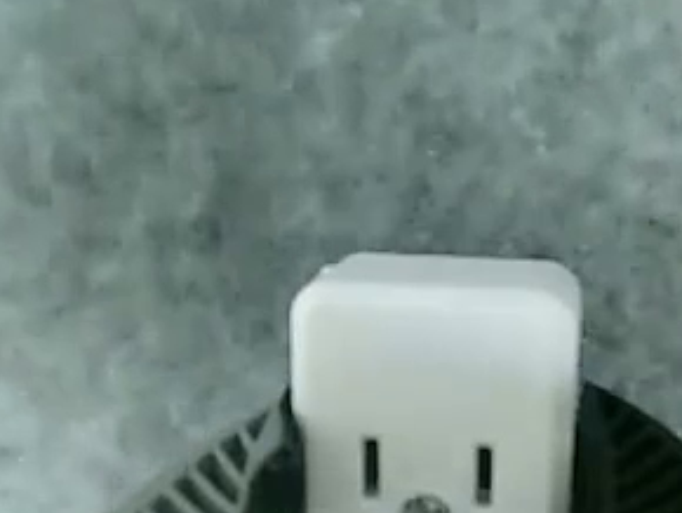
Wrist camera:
(1) Where along the depth axis is the white outlet socket near [433, 363], counting from the camera?
[A] 0.111 metres [B] 0.063 metres
Solution: [A]
(2) camera to the surface at [337, 483] distance pls
[A] 0.187 metres [B] 0.075 metres [C] 0.048 metres [D] 0.119 metres
Solution: [D]
(3) The surface at [34, 415]: more than 0.3 metres from the lens or not?
[A] Yes [B] No
Solution: [B]
(4) What's the range from the camera to the surface at [224, 241]?
[A] 0.073 metres [B] 0.037 metres [C] 0.145 metres
Solution: [C]
